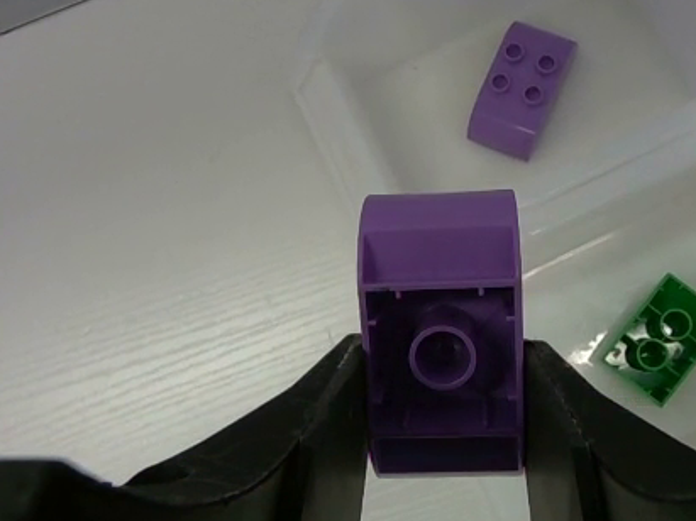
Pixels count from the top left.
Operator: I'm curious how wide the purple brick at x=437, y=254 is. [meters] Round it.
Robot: roughly 0.03 meters
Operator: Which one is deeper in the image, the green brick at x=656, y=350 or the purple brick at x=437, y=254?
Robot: the green brick
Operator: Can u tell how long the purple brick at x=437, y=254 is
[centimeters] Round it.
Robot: roughly 6 centimeters
